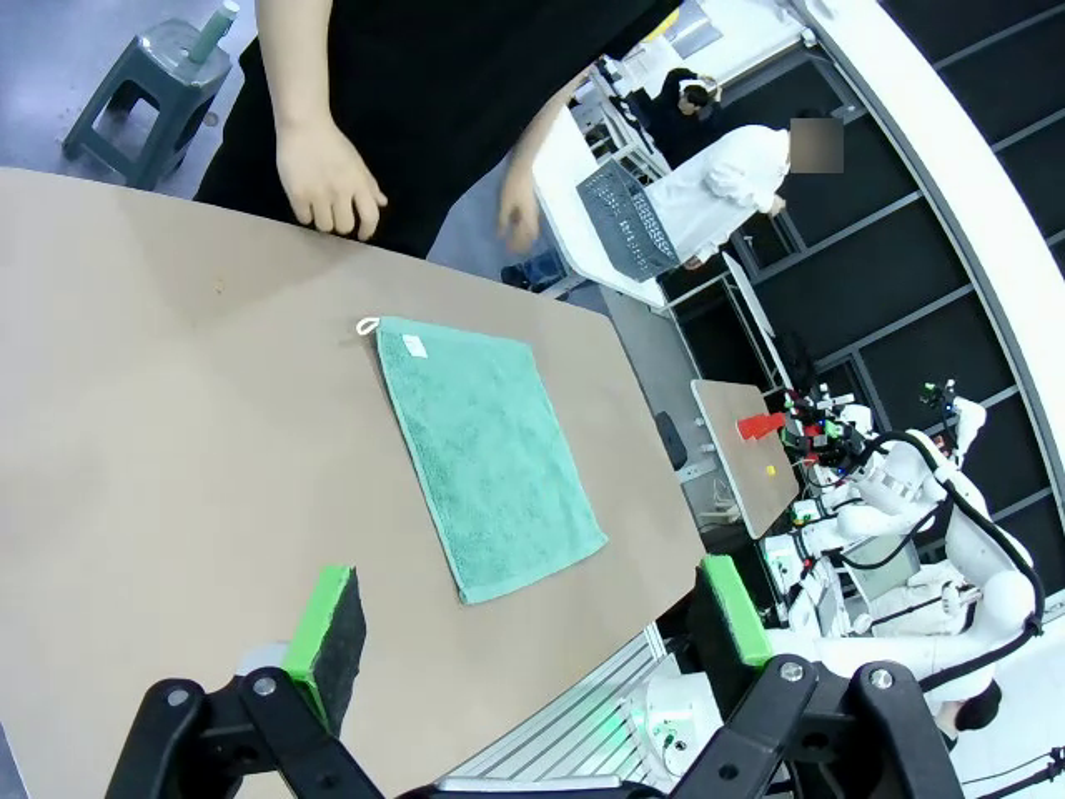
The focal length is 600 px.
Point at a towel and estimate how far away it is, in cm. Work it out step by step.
Location: (486, 458)
Opposite edges: (447, 326), (537, 580)
Apparent span = √((537 − 447)² + (580 − 326)²) = 269 px
Actual span ≈ 34.6 cm
Distance = focal length × actual span ÷ apparent span = 600 × 34.6 ÷ 269 = 77.2 cm
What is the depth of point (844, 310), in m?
3.75
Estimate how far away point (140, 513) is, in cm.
37.2
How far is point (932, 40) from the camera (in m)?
3.15
